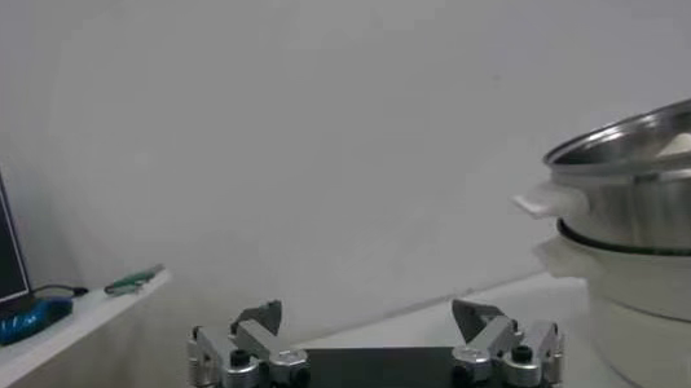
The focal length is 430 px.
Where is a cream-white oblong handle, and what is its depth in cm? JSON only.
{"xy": [553, 199], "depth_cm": 36.9}
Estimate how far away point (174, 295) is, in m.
0.786
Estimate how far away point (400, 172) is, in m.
0.698
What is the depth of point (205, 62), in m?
0.706
